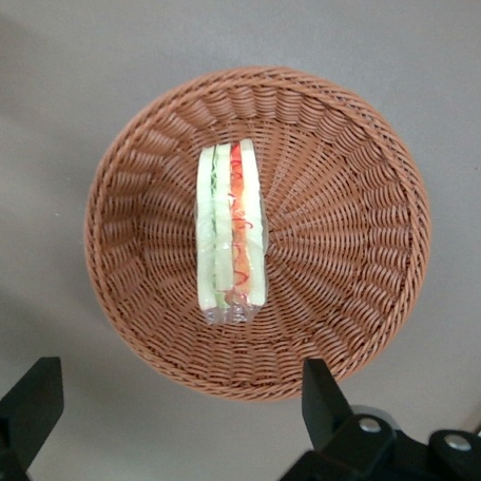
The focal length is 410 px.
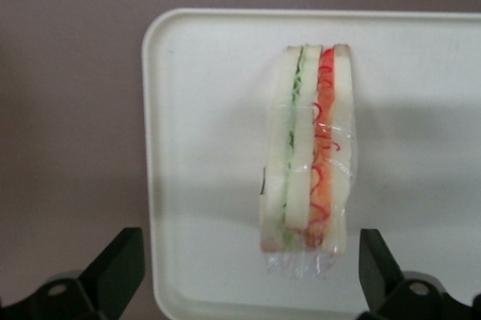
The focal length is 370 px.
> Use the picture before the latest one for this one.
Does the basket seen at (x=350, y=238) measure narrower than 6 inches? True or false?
false
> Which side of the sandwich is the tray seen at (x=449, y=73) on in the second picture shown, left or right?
right
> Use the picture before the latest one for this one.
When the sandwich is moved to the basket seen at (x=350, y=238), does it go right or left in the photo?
right
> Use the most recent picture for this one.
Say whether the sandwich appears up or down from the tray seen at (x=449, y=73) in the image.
down
